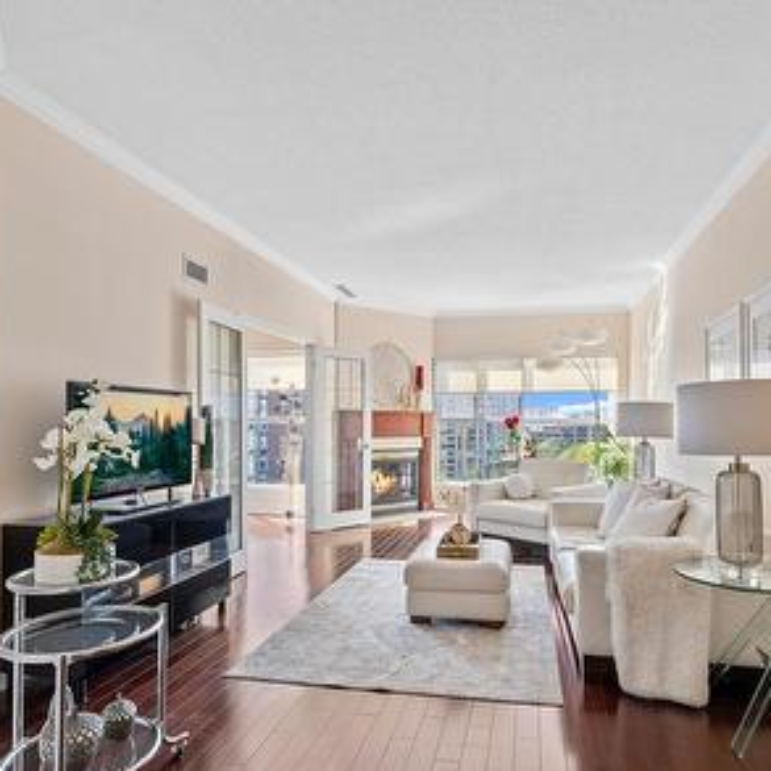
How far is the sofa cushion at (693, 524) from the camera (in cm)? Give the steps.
Opposite edges: (701, 493), (701, 547)
Physical size ≈ 29.9 cm
Apparent size = 547 − 493 = 54 px
Focal length ≈ 620 px
Distance from the camera = focal length × physical size ÷ apparent size = 620 × 29.9 ÷ 54 = 343.3 cm
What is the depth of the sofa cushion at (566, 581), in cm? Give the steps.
Opposite edges: (569, 549), (568, 611)
Physical size ≈ 36.0 cm
Apparent size = √((569 − 568)² + (611 − 549)²) = 62 px
Distance from the camera = focal length × physical size ÷ apparent size = 620 × 36.0 ÷ 62 = 360.0 cm
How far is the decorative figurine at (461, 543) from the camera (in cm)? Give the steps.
Opposite edges: (436, 548), (480, 549)
Physical size ≈ 28.5 cm
Apparent size = √((480 − 436)² + (549 − 548)²) = 44 px
Distance from the camera = focal length × physical size ÷ apparent size = 620 × 28.5 ÷ 44 = 401.6 cm
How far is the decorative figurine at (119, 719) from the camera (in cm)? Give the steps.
Opposite edges: (119, 694), (119, 740)
Physical size ≈ 17.4 cm
Apparent size = 740 − 694 = 46 px
Distance from the camera = focal length × physical size ÷ apparent size = 620 × 17.4 ÷ 46 = 234.5 cm
